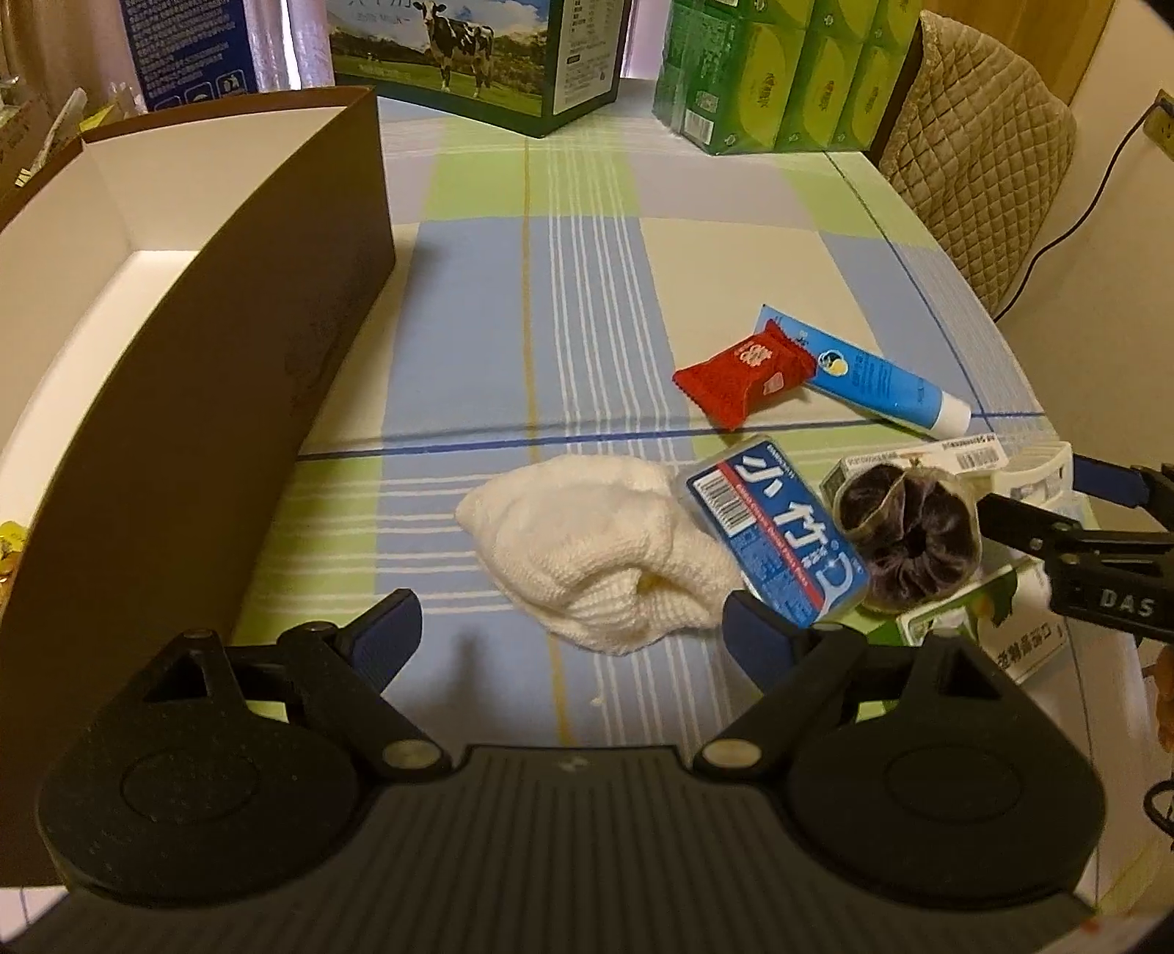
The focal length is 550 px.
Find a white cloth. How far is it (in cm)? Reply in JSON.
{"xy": [593, 544], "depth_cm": 16.6}
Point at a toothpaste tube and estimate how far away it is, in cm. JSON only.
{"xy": [853, 376], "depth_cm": 27.9}
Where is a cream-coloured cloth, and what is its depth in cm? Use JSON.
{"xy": [980, 144], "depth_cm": 47.7}
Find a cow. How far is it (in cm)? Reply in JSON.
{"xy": [450, 37], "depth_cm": 34.4}
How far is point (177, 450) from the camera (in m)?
0.143
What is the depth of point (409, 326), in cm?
27.9
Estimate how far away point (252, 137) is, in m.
0.222
